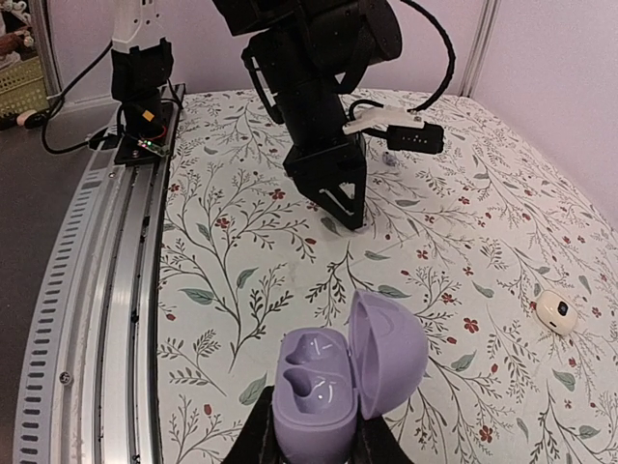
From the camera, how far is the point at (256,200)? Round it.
Estimated at 37 cm.

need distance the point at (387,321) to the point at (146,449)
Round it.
They're about 22 cm apart.

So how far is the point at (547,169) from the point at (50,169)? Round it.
Best guess: 87 cm.

